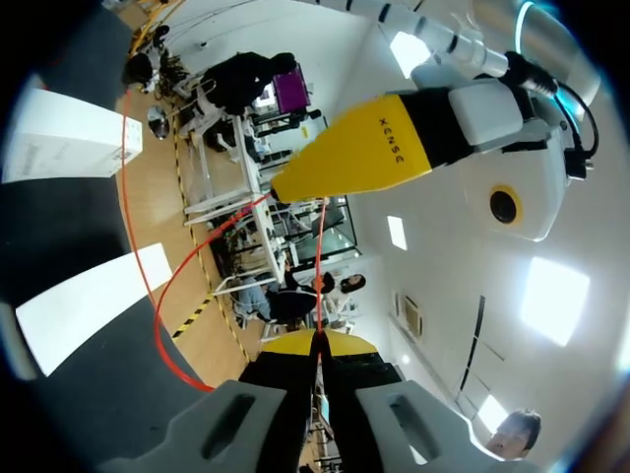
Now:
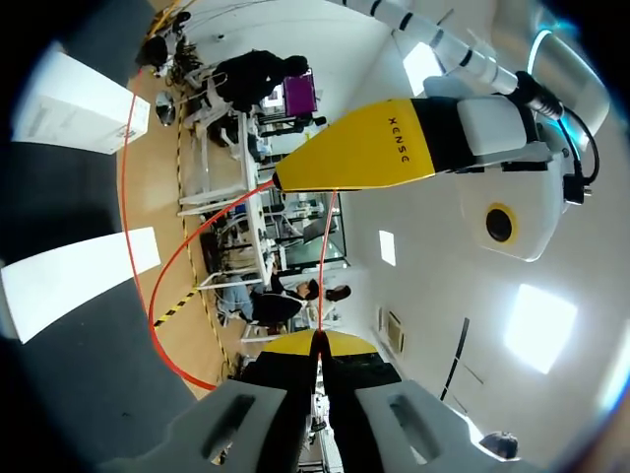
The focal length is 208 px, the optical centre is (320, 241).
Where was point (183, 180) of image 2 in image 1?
[186, 190]
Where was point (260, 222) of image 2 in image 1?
[267, 221]
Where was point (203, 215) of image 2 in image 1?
[210, 221]
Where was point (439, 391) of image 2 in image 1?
[461, 371]
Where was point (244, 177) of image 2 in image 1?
[246, 179]
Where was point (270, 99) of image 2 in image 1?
[262, 98]
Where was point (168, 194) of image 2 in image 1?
[173, 206]
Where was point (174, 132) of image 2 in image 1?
[170, 144]
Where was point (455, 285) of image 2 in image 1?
[467, 264]
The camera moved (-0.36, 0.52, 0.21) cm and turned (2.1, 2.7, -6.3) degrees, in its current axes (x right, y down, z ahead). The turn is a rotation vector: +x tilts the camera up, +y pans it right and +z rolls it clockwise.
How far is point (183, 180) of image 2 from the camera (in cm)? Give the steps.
In image 1: (186, 190)
Lens distortion: too large to triangulate
Depth by eye ≈ 168.8 cm
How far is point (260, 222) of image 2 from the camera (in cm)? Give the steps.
In image 1: (267, 221)
Lens distortion: small
Corrected for the turn = (267, 221) rotated by (-2.1, -2.7, 6.3) degrees = (259, 222)
Parallax in x = 259 - 260 = -1 px, too small to triangulate
Depth by eye ≈ 187.0 cm
